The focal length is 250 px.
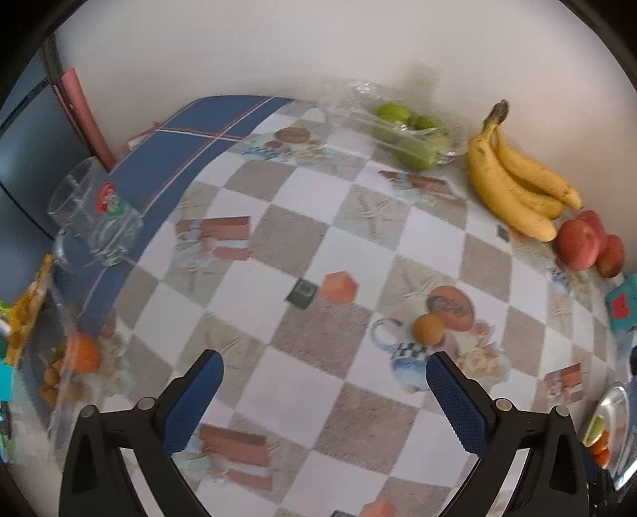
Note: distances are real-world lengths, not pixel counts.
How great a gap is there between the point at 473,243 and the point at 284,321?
8.30 inches

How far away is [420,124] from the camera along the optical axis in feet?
0.911

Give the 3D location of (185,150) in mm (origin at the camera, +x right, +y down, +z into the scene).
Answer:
(-217, -205, 305)

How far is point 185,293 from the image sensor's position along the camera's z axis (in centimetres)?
20.6

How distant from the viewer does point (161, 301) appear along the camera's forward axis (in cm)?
20.2

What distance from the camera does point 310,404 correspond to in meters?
0.170

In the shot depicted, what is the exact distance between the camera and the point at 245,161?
272mm

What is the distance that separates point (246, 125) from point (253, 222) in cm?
21.8

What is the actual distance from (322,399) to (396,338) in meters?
0.078

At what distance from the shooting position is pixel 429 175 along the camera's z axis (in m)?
0.274

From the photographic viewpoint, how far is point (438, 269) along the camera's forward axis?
216 mm

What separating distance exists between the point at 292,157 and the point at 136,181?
0.840 ft

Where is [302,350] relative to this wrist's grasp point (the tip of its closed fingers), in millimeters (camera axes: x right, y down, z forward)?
(-15, 22, 57)

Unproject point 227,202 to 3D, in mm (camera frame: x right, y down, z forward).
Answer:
(-105, -85, 246)

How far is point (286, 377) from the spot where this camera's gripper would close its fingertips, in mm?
69

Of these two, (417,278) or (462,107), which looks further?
(462,107)

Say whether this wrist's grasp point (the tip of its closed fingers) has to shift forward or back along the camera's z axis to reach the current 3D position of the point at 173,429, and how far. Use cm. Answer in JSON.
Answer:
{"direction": "back", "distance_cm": 7.3}

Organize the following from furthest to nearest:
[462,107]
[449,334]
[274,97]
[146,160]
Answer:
[274,97] → [146,160] → [462,107] → [449,334]

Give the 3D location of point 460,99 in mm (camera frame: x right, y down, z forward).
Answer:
(208, -272, 250)

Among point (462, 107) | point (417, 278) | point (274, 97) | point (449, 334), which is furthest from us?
point (274, 97)

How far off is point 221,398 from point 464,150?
1.152ft

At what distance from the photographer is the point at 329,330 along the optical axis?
0.195 m

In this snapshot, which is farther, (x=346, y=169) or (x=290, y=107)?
(x=290, y=107)

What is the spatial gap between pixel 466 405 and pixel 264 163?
302 mm

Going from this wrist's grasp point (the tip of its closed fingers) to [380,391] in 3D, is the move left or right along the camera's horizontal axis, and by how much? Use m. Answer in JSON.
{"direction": "right", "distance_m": 0.045}

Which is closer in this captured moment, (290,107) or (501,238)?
(501,238)

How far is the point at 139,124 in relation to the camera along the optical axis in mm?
525
